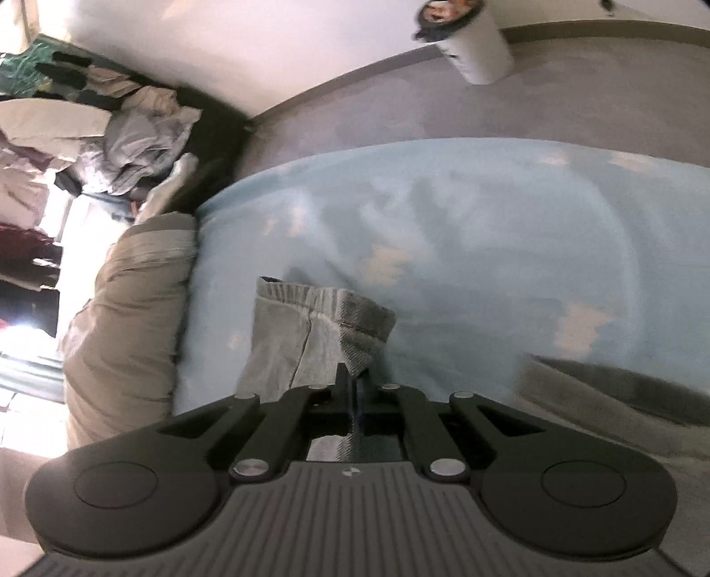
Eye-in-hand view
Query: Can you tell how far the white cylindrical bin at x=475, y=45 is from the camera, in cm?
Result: 68.1cm.
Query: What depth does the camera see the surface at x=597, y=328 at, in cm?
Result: 13.3cm.
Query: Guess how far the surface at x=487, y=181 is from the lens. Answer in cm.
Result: 20.5cm.
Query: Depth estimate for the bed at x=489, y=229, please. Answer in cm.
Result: 19.2cm.
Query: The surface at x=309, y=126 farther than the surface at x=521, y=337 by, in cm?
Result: 128.1cm.
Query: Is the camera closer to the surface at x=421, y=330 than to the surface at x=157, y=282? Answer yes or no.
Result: Yes.
